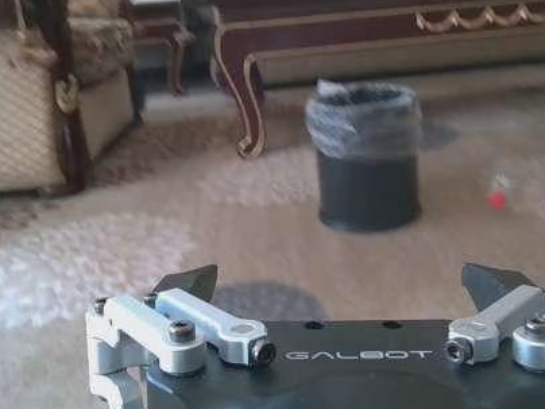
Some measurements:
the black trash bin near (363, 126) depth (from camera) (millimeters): 1014
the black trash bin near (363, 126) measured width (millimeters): 198
